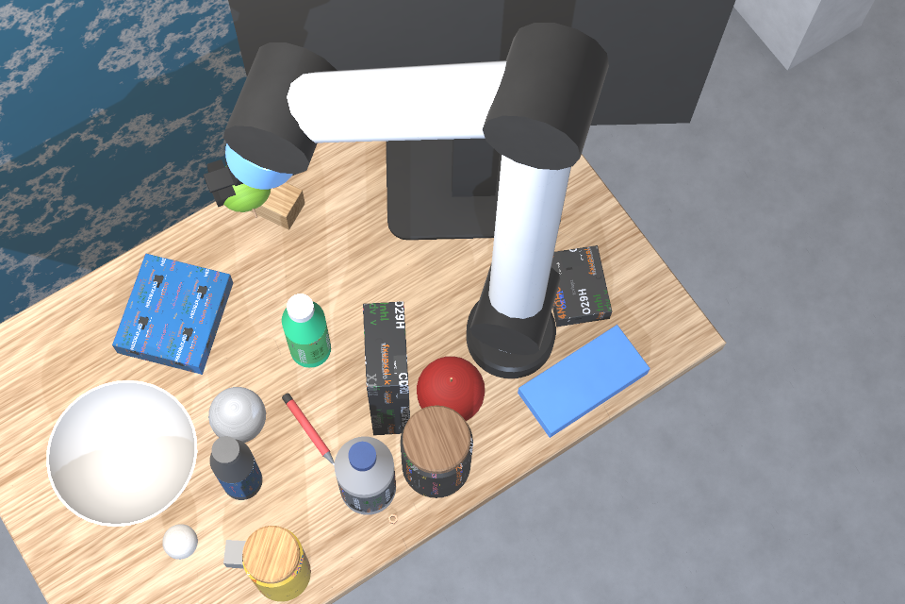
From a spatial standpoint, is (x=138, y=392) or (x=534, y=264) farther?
(x=138, y=392)

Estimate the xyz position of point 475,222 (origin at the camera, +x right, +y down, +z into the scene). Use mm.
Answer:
(29, -100, 1724)

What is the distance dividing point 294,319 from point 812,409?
137.1 cm

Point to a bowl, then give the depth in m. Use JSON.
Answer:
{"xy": [122, 453], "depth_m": 1.617}

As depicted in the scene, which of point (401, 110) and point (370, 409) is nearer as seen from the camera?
point (401, 110)

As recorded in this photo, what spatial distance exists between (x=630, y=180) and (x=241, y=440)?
53.95 inches

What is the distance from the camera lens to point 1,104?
1.79 metres

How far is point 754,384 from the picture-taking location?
260.4 centimetres

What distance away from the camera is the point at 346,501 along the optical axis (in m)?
1.58

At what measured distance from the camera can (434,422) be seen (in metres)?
1.51

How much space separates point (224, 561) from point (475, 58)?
0.63 meters

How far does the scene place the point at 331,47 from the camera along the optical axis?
144.1 cm

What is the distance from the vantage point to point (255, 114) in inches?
47.50

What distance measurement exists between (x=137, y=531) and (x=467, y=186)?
57.5 cm

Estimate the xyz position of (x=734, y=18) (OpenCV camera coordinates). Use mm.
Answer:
(596, -598, 2890)

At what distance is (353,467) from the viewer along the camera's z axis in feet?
4.83

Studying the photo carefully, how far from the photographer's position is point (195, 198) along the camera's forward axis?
91.05 inches

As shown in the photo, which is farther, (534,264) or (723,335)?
(723,335)

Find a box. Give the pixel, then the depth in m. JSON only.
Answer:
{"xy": [172, 313], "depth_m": 1.651}
